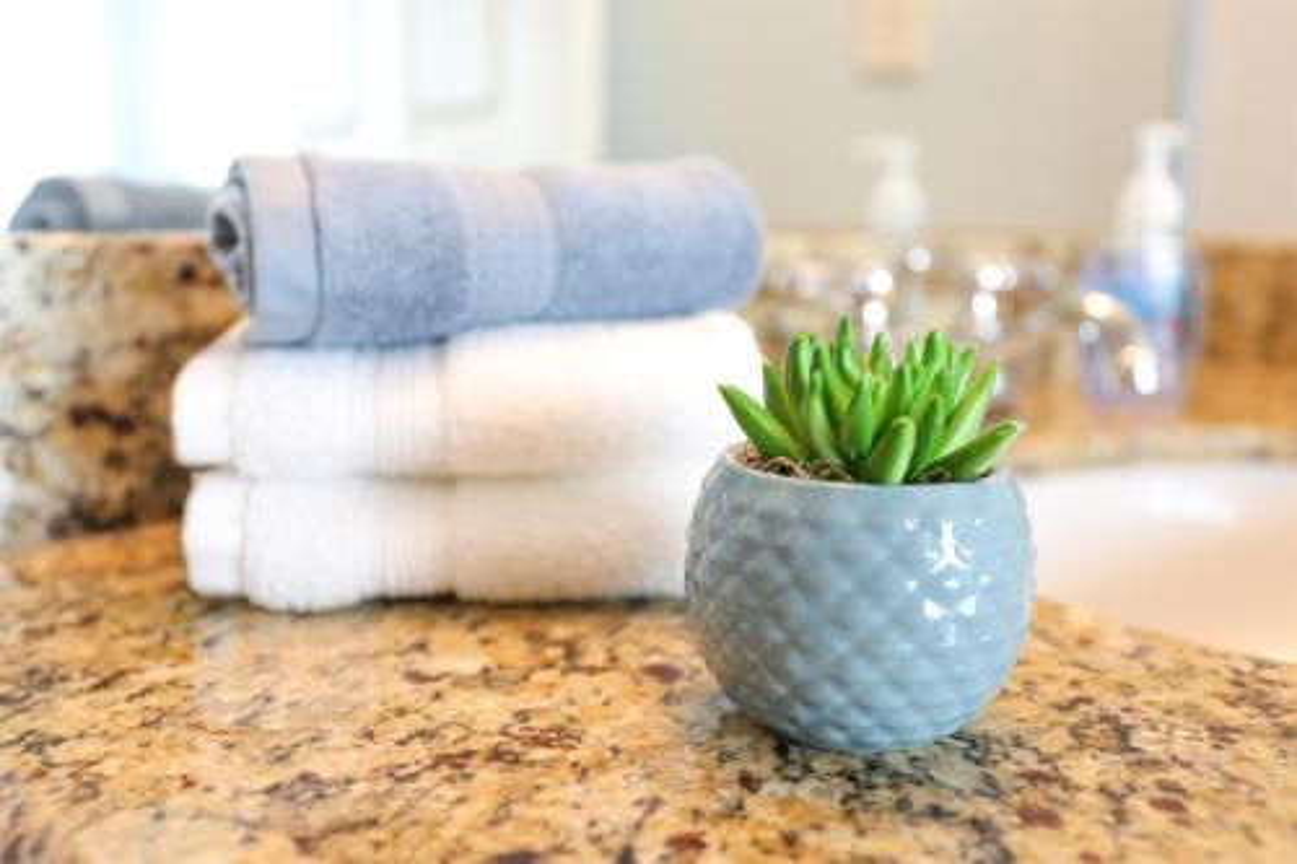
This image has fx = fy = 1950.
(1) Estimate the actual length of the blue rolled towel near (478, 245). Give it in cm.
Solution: Estimated 20.1 centimetres.
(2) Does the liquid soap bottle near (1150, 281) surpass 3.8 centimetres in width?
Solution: yep
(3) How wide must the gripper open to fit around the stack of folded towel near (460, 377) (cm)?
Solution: 22.1 centimetres, roughly.
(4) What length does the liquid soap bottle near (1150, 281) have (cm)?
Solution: It's about 17.8 centimetres long.
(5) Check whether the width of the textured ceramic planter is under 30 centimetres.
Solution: yep
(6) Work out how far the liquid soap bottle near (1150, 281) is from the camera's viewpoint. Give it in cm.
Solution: I'd estimate 123.3 centimetres.
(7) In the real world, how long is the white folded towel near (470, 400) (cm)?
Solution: It measures roughly 21.5 centimetres.
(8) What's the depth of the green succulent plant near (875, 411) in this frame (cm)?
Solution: 61.0 centimetres or so.
